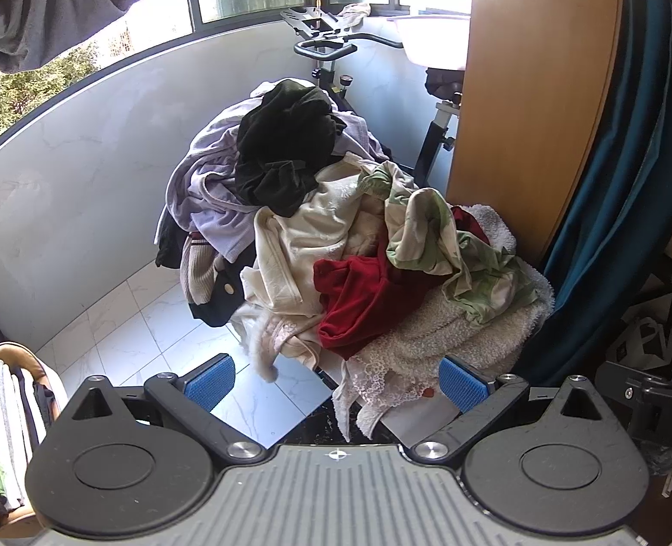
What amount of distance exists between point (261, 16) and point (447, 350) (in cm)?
178.3

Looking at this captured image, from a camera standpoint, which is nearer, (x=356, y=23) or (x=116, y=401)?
(x=116, y=401)

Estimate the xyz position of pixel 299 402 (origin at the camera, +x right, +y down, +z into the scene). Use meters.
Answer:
(-0.128, 0.456, 1.072)

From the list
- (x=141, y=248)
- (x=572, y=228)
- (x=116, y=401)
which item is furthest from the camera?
(x=141, y=248)

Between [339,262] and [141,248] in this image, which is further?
[141,248]

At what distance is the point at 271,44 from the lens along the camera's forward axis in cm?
134.8

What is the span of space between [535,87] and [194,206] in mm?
789

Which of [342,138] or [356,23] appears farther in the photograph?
[356,23]

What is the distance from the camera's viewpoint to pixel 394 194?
1.925 ft

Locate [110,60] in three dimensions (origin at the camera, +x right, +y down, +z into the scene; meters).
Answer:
(-1.024, -0.977, 0.940)

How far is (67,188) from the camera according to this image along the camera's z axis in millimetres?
1021

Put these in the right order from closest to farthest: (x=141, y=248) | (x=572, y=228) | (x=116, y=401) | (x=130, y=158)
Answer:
1. (x=116, y=401)
2. (x=572, y=228)
3. (x=130, y=158)
4. (x=141, y=248)

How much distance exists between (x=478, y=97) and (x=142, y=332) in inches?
60.53

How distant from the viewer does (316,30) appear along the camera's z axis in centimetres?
106.7

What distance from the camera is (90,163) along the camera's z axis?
105.3 centimetres

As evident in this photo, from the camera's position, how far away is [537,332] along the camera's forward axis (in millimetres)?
537

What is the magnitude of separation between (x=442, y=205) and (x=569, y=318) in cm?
36.7

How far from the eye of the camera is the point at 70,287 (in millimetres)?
1249

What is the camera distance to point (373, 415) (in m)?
0.53

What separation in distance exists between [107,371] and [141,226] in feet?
2.44

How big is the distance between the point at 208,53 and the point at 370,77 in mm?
811

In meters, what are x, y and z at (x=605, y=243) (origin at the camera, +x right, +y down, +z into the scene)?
(0.394, -0.045, 0.346)

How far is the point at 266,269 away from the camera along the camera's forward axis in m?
0.60
